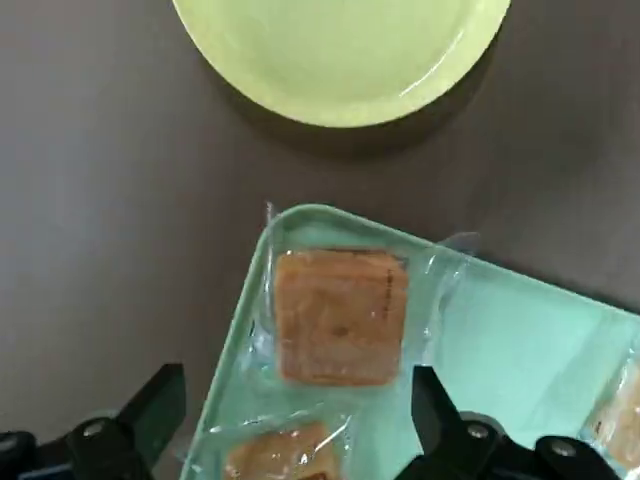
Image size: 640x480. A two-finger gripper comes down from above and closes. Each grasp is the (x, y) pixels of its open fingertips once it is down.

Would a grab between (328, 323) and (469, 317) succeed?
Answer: No

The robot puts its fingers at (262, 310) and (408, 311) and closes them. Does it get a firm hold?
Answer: Yes

